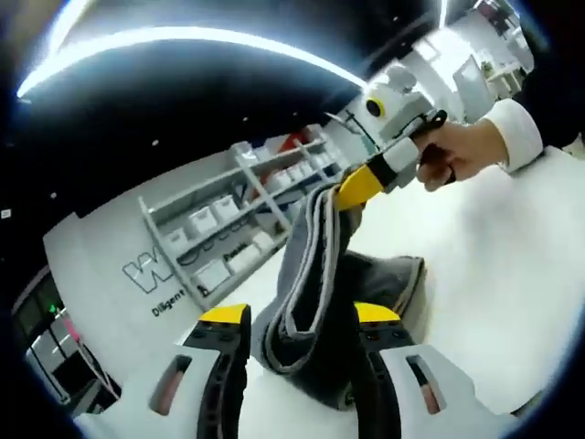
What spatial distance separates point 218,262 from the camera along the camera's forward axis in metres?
2.14

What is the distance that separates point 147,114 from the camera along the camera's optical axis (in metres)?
1.47

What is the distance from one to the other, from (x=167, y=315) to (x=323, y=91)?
5141 millimetres

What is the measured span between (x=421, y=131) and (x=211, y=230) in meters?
2.08

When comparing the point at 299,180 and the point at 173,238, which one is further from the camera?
the point at 299,180

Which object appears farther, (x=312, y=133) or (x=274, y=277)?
(x=312, y=133)

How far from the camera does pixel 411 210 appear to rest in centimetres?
35.3

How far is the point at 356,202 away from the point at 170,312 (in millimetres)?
2567

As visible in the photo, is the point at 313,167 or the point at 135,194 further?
the point at 313,167

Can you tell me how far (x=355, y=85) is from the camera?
4404 millimetres

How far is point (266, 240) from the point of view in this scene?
2.66m

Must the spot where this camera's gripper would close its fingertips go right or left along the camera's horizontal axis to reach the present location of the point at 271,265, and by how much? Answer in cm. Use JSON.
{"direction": "left", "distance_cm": 11.2}

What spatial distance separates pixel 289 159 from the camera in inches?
145.70

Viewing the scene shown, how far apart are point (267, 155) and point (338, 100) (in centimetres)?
337.3

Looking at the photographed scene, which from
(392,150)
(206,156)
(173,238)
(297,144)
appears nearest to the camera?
(392,150)

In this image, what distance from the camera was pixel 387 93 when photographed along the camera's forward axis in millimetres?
166

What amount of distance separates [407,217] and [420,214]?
36mm

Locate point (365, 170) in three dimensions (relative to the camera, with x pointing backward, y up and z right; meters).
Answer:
(-0.158, 0.042, 0.060)

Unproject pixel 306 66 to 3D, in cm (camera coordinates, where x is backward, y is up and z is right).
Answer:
(-269.6, 274.9, 20.2)

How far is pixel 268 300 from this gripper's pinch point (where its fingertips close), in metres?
0.39

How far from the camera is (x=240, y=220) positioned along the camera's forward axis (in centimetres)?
295.3

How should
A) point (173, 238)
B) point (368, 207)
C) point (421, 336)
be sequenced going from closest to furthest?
point (421, 336), point (368, 207), point (173, 238)

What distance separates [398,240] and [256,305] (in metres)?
0.39

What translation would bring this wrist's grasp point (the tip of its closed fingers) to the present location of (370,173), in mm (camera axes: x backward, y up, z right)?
(-33, 90, 68)

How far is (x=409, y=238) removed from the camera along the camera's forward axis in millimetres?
276

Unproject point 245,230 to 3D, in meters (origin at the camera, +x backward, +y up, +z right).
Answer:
(-2.937, -0.180, -0.773)

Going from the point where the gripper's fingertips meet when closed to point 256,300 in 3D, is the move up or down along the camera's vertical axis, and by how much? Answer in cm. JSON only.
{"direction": "down", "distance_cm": 18.8}
